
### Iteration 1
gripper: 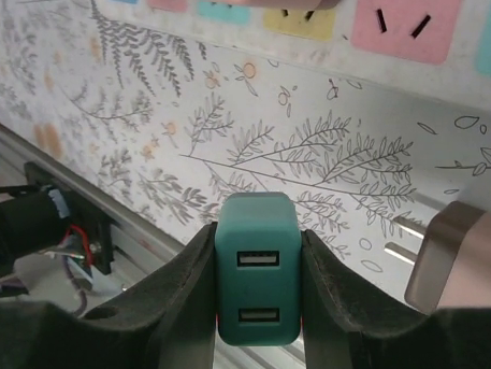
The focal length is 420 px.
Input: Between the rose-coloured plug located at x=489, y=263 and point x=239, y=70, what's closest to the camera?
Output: The rose-coloured plug located at x=489, y=263

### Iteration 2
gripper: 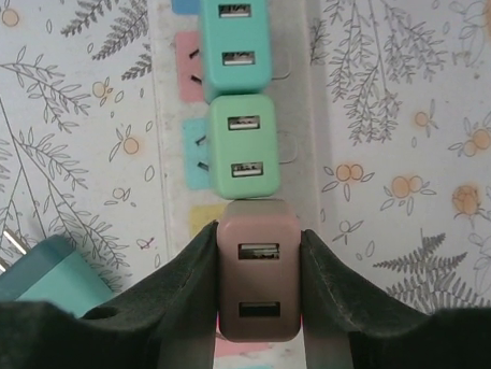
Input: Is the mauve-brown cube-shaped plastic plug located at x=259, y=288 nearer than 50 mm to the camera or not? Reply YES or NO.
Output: NO
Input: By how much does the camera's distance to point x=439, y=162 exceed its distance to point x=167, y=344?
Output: 193 mm
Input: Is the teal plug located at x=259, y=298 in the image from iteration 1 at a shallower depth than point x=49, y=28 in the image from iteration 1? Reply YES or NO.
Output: YES
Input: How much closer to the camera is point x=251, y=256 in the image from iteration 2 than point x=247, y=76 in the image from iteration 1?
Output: 100 mm
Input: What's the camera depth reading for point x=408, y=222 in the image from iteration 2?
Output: 251 mm
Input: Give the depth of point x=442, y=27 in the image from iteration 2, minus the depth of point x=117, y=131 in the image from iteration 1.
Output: -100 mm
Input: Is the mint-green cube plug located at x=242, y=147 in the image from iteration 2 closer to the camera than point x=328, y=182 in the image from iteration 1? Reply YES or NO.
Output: YES
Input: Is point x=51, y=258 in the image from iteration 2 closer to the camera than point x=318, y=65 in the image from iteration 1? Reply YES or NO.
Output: NO
